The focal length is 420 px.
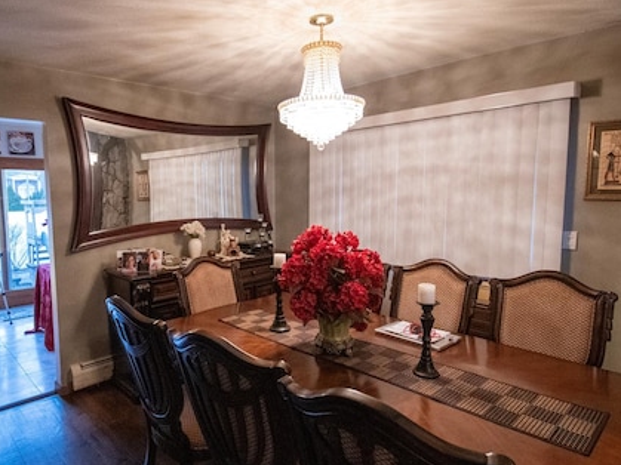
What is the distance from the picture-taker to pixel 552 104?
287 cm

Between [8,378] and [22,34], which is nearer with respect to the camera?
[22,34]

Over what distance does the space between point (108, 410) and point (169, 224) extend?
158cm

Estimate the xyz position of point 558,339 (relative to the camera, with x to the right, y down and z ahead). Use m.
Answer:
(1.10, 0.49, 2.07)

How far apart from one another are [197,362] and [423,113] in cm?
270

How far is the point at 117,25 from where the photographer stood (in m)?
2.16

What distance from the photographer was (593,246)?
2856 millimetres

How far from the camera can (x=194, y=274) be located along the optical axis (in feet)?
8.55

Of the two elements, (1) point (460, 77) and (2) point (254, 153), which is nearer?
(1) point (460, 77)

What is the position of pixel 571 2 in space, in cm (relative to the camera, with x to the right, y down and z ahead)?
(128, -115, 232)

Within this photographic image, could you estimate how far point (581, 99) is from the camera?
2.85m

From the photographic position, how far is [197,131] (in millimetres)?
3723

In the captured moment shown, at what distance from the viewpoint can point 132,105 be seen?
329 centimetres

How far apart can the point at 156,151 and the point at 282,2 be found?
191cm

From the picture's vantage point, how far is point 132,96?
328cm

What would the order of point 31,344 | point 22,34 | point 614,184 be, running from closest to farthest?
point 22,34
point 614,184
point 31,344

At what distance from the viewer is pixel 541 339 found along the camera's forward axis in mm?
2113

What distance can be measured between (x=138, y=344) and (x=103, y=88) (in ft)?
7.61

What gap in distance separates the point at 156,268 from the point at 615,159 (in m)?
3.08

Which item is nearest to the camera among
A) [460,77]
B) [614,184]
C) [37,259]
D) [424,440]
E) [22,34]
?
[424,440]

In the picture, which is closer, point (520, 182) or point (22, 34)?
point (22, 34)

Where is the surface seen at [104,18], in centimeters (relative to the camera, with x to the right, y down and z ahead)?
(-106, -109, 206)

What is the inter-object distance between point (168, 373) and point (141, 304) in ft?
4.91
